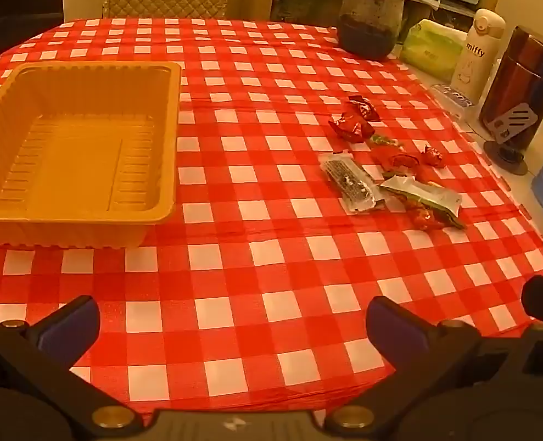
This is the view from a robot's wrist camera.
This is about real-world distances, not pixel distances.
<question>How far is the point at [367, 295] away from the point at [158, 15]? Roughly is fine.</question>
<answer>about 125 cm</answer>
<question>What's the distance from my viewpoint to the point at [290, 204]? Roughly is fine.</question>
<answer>about 42 cm</answer>
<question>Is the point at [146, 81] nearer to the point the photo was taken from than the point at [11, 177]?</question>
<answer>nope</answer>
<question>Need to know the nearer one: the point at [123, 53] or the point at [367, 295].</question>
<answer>the point at [367, 295]</answer>
